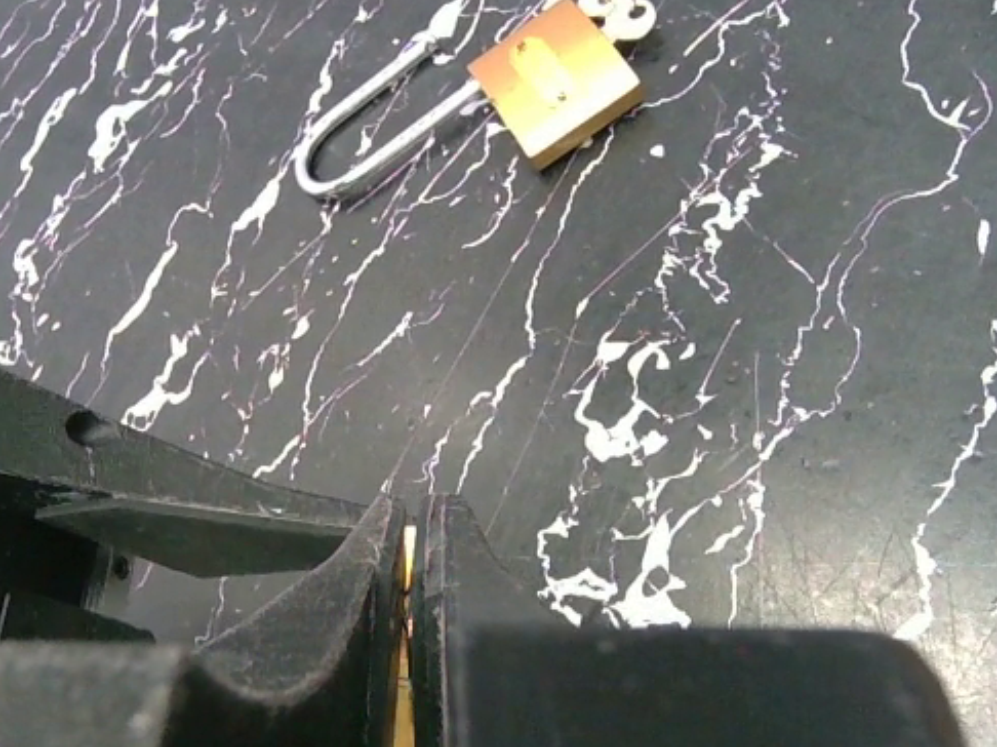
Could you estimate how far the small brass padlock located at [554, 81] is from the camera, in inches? Roughly 11.1 in.
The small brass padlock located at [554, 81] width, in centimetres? Roughly 4.5 cm.
